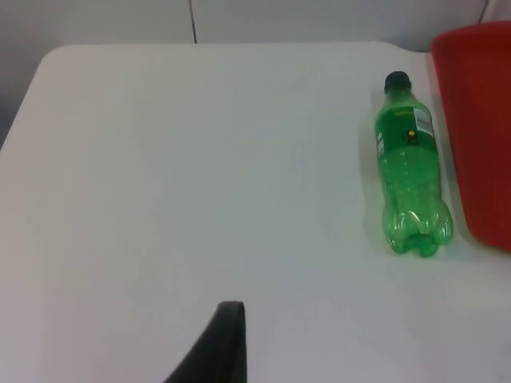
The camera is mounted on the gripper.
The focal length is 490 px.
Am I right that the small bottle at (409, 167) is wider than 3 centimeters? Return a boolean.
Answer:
true
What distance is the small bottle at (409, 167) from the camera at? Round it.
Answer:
around 48 centimeters
